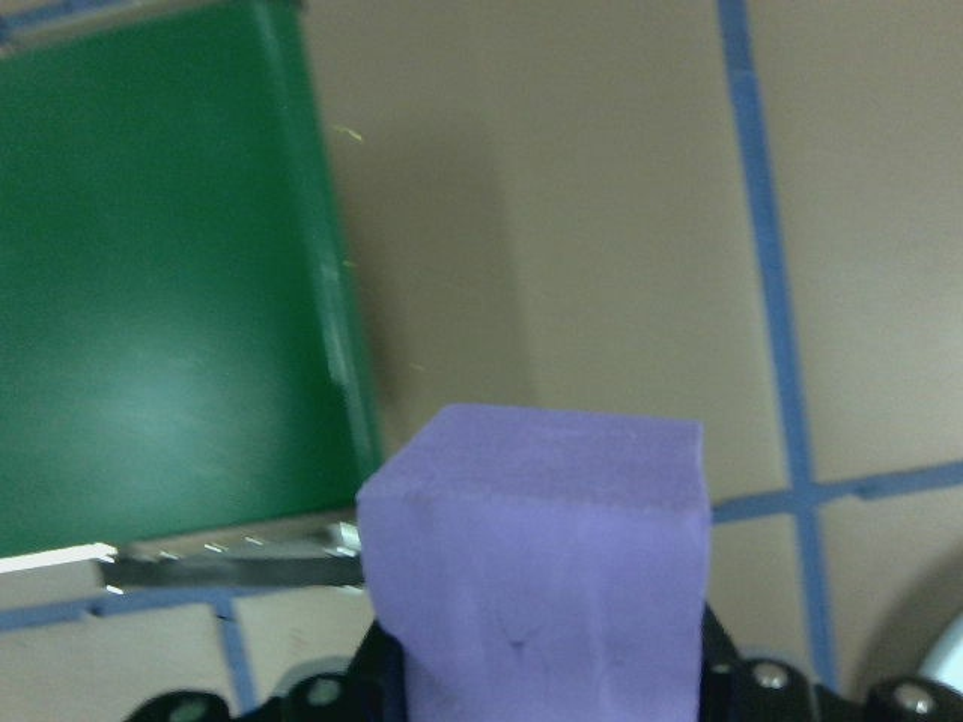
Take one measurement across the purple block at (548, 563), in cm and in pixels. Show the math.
True size ~ 6.0 cm
Edge pixels: (363, 563), (707, 563)
Size in the image = 707 - 363 = 344 px
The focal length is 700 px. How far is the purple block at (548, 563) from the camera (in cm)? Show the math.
Distance from the camera = focal length * true size / size in the image = 700 * 6.0 / 344 = 12.2 cm
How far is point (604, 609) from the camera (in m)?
0.120
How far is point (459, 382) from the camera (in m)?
0.276
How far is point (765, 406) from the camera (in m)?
0.270
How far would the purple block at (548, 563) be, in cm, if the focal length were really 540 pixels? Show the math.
Distance from the camera = focal length * true size / size in the image = 540 * 6.0 / 344 = 9.4 cm
